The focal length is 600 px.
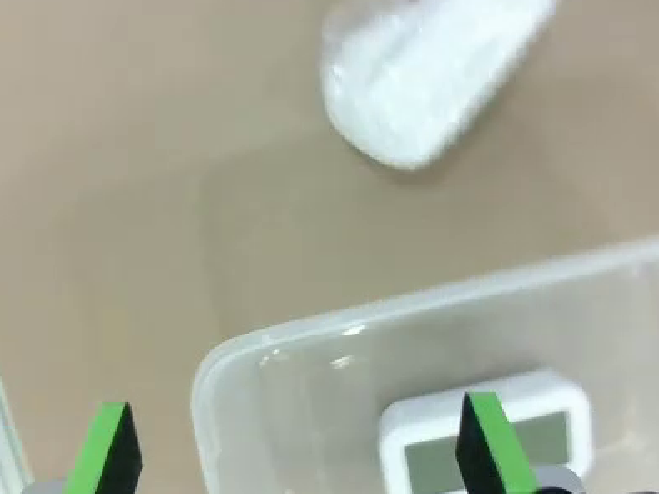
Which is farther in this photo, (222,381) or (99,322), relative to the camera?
(99,322)

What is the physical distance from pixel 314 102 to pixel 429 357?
0.19 m

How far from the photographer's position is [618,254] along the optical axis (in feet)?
0.99

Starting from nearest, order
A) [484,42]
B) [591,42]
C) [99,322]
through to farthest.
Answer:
[484,42] < [591,42] < [99,322]

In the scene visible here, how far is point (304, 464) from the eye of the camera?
16.53 inches

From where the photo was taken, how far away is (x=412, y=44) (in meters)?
0.32

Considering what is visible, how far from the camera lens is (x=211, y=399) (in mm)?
325

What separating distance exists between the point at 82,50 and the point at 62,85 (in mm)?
30

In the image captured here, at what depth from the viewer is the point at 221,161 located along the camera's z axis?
0.41 m

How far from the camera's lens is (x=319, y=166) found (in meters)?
0.41

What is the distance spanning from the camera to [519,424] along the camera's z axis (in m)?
0.36

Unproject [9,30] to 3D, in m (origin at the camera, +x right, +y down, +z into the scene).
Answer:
(-0.249, -0.171, 0.412)

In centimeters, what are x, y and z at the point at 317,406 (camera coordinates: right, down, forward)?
(-0.7, 11.2, 41.8)

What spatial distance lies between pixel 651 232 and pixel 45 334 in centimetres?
45.4

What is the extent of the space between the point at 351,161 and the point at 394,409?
17.1 cm

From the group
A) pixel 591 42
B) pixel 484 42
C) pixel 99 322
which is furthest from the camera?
pixel 99 322

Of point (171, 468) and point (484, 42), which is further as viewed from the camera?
point (171, 468)

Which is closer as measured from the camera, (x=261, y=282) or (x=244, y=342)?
(x=244, y=342)

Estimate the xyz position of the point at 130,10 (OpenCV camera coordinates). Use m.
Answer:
(-0.143, -0.173, 0.406)

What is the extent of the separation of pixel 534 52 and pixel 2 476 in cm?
66.5

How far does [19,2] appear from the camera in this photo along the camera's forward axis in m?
0.41

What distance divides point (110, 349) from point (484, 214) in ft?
0.93

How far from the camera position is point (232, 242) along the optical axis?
1.358ft
